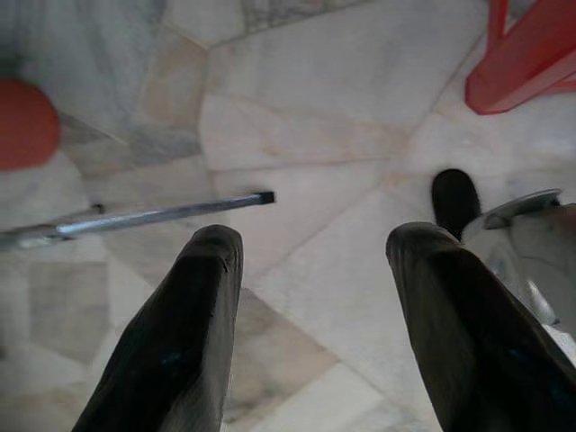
Is pixel (355, 54) in front of pixel (103, 205), as seen from the camera? Format: JSON
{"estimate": true}
Is pixel (375, 108) in front of pixel (74, 58), as seen from the camera? Format: JSON
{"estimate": true}
Is pixel (206, 190) in front of pixel (479, 103), as seen from the camera? Format: JSON
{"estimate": false}
I want to know how far pixel (308, 215) is from the camera. Answer in inches. No need to be exact. Format: JSON
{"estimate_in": 27}
Estimate the real-world distance between pixel (375, 108) and pixel (308, 215). Answer in inches. No need to be exact. Format: JSON
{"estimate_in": 9}
If you measured straight from pixel (355, 54) to pixel (206, 190) with a ruler, what would you get, in inches? No need to be exact. Format: JSON
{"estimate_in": 15}
How much is the distance from pixel (103, 205) to pixel (479, 103), in inches? No need to be exact. Format: JSON
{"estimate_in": 31}
